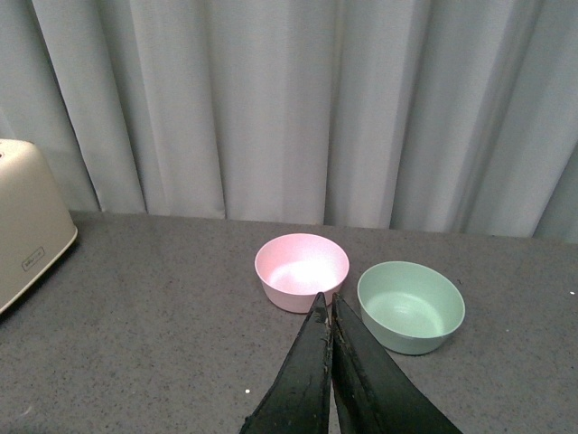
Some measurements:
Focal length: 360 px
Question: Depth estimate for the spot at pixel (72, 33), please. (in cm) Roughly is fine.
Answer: 46 centimeters

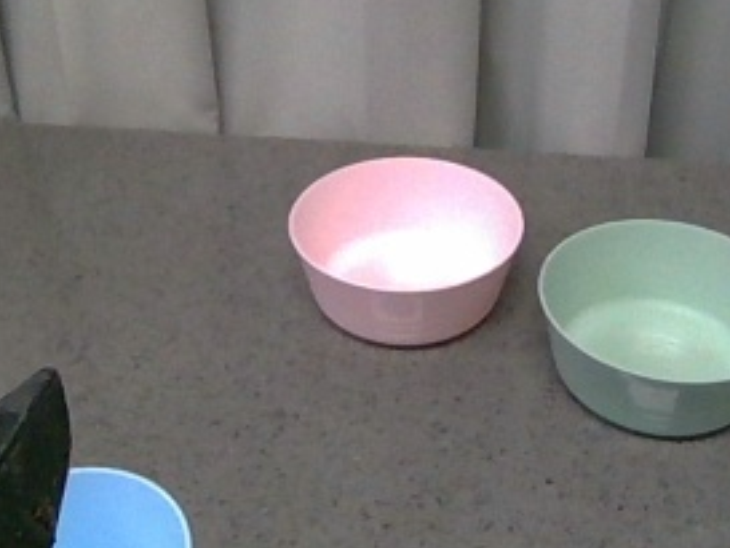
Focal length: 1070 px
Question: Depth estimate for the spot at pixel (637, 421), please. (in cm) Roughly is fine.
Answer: 47 centimeters

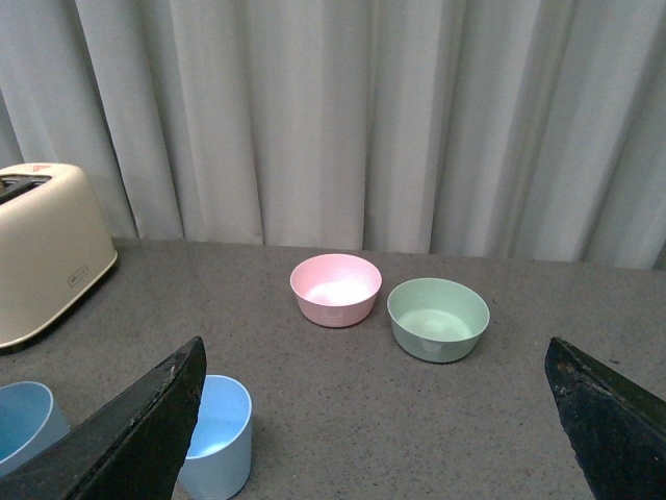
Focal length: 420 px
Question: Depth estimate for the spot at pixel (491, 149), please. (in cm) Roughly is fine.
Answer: 61 centimeters

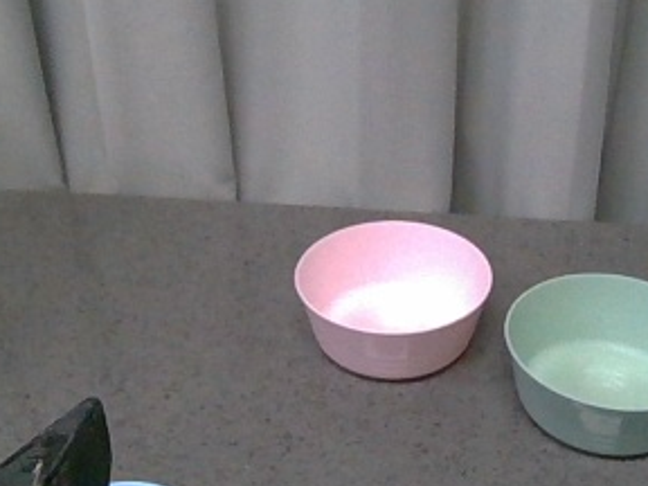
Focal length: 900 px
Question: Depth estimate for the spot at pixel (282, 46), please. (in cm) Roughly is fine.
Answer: 66 centimeters

